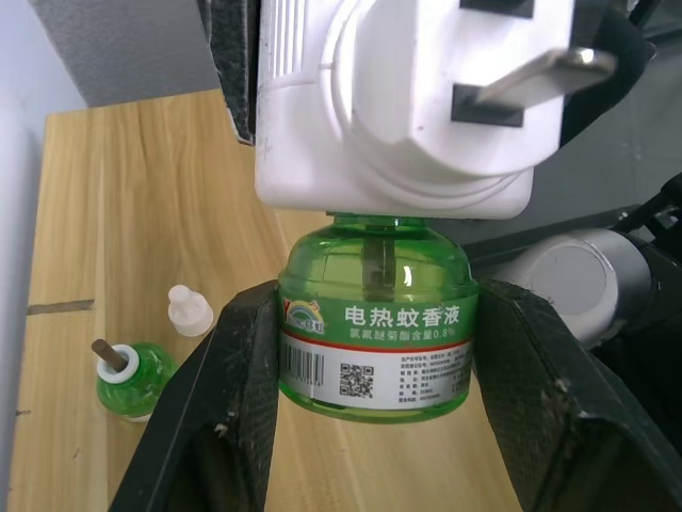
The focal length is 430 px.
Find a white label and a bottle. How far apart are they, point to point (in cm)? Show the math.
White label: at (344, 378), depth ≈ 7.7 cm
Bottle: at (382, 267), depth ≈ 7.8 cm
Gap across the image ≈ 2.1 cm
Depth gap = 7.8 - 7.7 = 0.1 cm
Total distance = √(gap across the image² + depth gap²) = √(2.1² + 0.1²) = 2.1 cm
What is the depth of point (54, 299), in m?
0.29
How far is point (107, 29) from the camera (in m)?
0.51
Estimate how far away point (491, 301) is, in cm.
8.3
